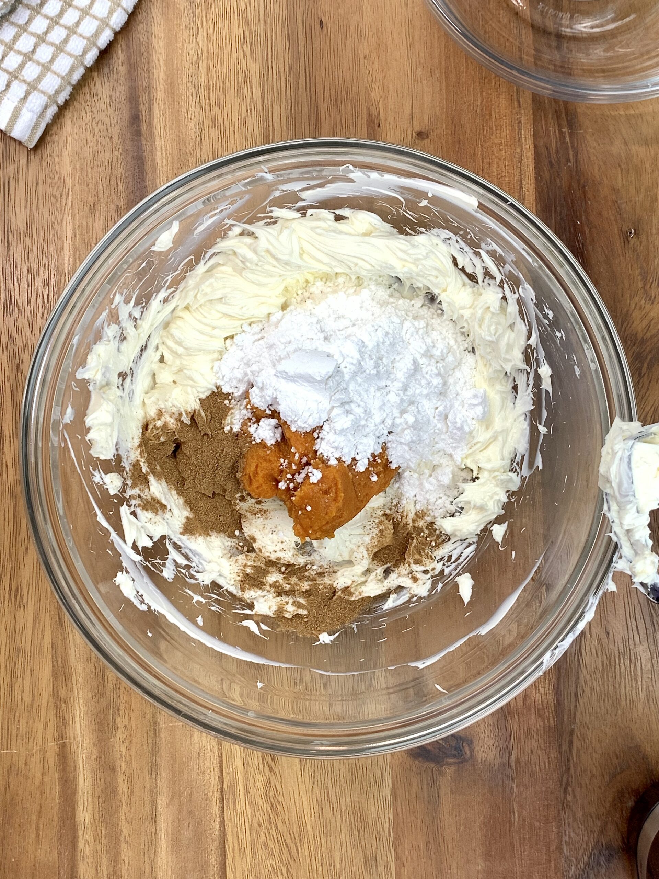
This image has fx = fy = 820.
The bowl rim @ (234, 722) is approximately 26.7 centimetres in width.
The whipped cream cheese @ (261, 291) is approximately 21.2 centimetres in width.
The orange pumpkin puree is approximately 5.8 centimetres in width.
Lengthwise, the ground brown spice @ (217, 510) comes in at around 13.4 centimetres.
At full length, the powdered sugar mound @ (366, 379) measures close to 11.6 centimetres.
